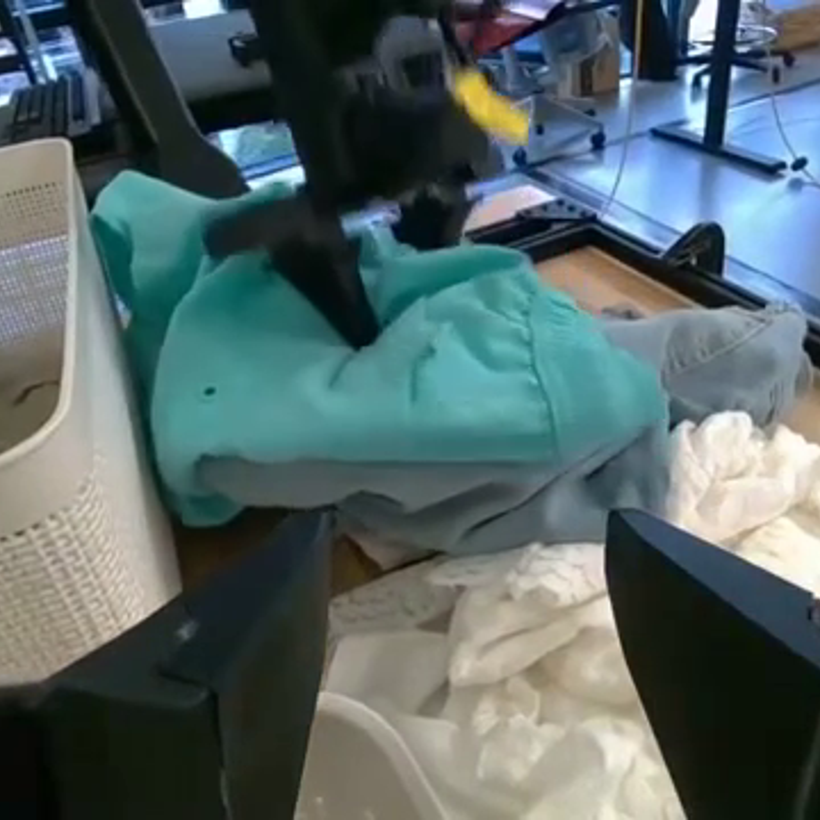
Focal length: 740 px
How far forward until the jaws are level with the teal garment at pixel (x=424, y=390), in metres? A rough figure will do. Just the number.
0.20
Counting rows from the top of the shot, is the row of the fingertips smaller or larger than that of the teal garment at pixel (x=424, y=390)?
larger
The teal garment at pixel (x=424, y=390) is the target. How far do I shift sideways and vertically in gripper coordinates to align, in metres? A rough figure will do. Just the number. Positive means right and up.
(-0.01, -0.05)
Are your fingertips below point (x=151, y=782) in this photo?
no
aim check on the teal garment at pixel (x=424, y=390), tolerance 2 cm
no
